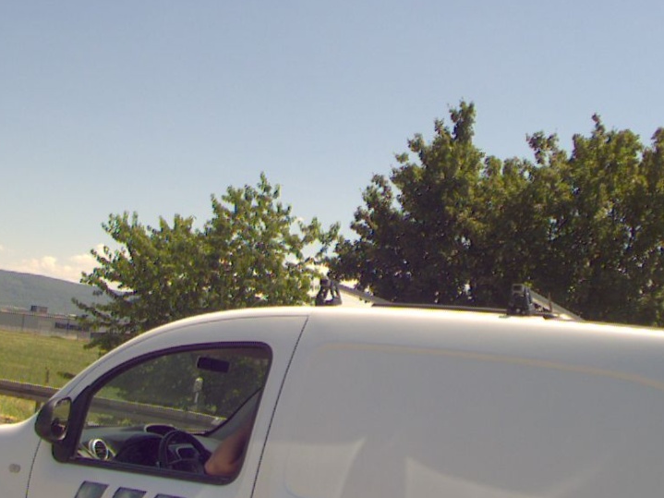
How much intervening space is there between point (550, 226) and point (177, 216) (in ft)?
32.0

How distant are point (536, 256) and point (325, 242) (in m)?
5.17

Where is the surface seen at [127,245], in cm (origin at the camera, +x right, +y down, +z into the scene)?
(-512, -9, 2267)

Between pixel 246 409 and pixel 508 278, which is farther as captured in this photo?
pixel 508 278

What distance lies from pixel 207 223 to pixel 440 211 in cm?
554

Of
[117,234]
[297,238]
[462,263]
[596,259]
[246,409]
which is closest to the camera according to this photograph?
[246,409]

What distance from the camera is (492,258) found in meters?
18.1

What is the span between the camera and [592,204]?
16.5 meters

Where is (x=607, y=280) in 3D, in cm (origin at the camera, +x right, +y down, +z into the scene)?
(483, 56, 1648)

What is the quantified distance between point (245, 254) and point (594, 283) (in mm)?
7409

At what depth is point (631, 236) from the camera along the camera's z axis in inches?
683

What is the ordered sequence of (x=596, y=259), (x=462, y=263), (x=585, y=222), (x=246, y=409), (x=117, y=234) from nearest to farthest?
(x=246, y=409) < (x=585, y=222) < (x=596, y=259) < (x=462, y=263) < (x=117, y=234)

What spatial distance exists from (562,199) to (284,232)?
7773 mm

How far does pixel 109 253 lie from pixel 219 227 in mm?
3052

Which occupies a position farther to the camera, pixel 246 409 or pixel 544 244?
pixel 544 244

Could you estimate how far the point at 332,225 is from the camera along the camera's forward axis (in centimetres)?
2098

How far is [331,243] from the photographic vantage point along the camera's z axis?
68.7 feet

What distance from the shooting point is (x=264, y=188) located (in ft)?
67.7

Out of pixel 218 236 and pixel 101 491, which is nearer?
pixel 101 491

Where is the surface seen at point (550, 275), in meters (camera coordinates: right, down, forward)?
(4.17, 0.53, 17.88)

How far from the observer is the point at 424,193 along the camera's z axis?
764 inches

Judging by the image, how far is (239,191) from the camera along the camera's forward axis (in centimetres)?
2170

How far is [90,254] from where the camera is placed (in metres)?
22.4
